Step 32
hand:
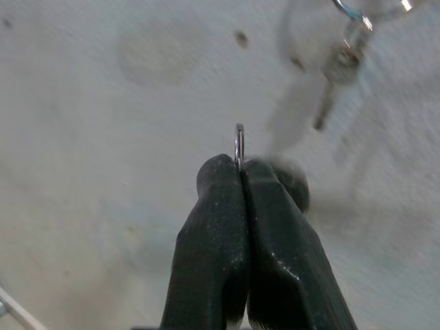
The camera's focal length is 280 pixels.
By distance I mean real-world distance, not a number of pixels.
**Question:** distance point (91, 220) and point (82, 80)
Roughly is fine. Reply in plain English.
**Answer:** Straight-line distance, point (91, 220) to point (82, 80): 19 centimetres.

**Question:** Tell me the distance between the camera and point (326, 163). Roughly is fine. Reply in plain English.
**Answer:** The camera depth at point (326, 163) is 17 centimetres.

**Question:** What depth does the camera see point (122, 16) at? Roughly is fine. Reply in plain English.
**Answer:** The depth of point (122, 16) is 21 centimetres.

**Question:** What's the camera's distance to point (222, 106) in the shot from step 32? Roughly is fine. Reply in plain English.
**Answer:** The distance between the lens and point (222, 106) in the shot from step 32 is 20 centimetres.

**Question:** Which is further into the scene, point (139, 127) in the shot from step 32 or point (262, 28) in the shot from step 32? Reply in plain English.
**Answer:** Given point (139, 127) in the shot from step 32 and point (262, 28) in the shot from step 32, the farther one from the lens is point (139, 127) in the shot from step 32.

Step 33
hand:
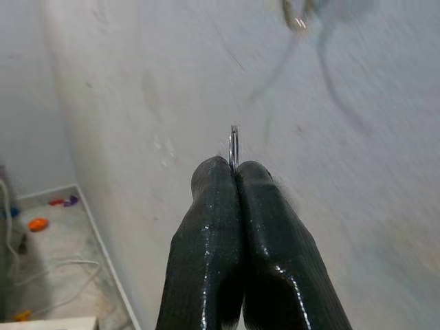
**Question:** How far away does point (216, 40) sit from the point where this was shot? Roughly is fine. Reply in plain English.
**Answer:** In camera coordinates, point (216, 40) has a depth of 23 centimetres.

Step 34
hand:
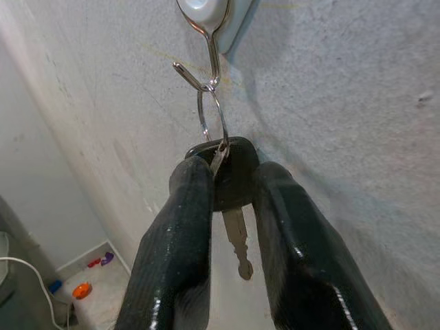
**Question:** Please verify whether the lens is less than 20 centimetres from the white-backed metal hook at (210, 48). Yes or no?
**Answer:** yes

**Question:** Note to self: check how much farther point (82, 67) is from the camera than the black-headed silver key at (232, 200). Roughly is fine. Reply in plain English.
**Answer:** The distance from the camera to point (82, 67) exceeds that to the black-headed silver key at (232, 200) by 22 centimetres.

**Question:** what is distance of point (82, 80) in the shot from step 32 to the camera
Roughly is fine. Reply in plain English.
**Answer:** The distance from the camera to point (82, 80) in the shot from step 32 is 26 centimetres.

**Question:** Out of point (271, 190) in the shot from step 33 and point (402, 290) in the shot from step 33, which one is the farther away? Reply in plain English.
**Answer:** Of point (271, 190) in the shot from step 33 and point (402, 290) in the shot from step 33, the camera is farther from point (402, 290) in the shot from step 33.

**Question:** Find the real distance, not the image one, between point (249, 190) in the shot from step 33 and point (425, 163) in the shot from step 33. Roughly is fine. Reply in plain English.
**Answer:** The real-world distance between point (249, 190) in the shot from step 33 and point (425, 163) in the shot from step 33 is approximately 10 centimetres.

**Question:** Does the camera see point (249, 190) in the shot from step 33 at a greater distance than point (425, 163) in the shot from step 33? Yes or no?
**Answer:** no

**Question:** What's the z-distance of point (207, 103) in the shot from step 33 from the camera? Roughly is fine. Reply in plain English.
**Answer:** Point (207, 103) in the shot from step 33 lies at roughly 26 centimetres from the camera.

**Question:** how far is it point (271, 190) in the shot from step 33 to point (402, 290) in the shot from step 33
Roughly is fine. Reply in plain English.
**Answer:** The Euclidean distance from point (271, 190) in the shot from step 33 to point (402, 290) in the shot from step 33 measures 12 centimetres.

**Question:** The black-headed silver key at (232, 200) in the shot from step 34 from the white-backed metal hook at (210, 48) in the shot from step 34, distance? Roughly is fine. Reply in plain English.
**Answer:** Between the black-headed silver key at (232, 200) in the shot from step 34 and the white-backed metal hook at (210, 48) in the shot from step 34, the distance is 6 centimetres.

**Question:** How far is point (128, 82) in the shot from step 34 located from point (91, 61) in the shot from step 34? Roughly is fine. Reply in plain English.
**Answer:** The segment joining point (128, 82) in the shot from step 34 and point (91, 61) in the shot from step 34 has a length of 10 centimetres.

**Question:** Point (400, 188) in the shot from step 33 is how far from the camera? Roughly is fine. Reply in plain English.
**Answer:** The distance from the camera to point (400, 188) in the shot from step 33 comes out to 14 centimetres.

